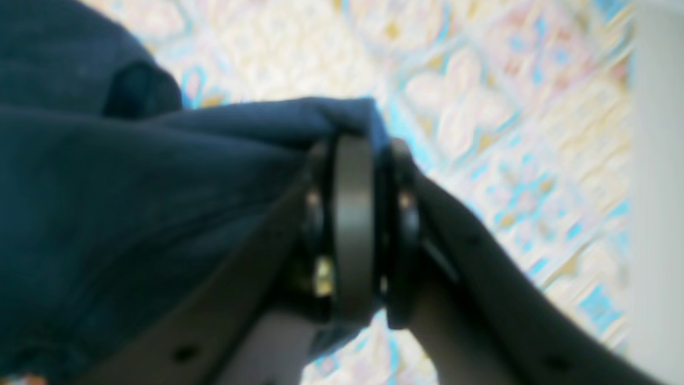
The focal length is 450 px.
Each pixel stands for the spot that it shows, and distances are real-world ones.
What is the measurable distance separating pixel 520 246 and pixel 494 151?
0.235 ft

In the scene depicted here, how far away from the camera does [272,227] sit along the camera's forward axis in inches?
3.49

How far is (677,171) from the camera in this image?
1.144 feet

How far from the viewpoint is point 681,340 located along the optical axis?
0.309m

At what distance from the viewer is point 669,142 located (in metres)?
0.355

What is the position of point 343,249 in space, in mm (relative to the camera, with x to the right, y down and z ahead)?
(1, 12, 94)

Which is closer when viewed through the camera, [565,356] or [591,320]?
[565,356]

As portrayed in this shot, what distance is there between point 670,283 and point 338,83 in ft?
0.947

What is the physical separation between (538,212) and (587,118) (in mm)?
97

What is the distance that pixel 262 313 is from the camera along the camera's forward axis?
0.226ft

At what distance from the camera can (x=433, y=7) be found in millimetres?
350

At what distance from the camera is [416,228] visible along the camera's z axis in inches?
3.51

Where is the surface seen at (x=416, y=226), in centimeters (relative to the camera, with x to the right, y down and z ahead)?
(1.5, 0.7, 8.9)

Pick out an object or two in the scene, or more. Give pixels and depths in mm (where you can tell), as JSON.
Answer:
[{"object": "t-shirt", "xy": [9, 228]}, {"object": "table", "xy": [499, 64], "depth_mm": 345}]

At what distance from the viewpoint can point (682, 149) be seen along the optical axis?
0.355m

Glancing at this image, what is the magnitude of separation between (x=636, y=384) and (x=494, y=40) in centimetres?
34.3

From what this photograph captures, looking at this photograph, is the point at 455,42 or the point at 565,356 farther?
the point at 455,42
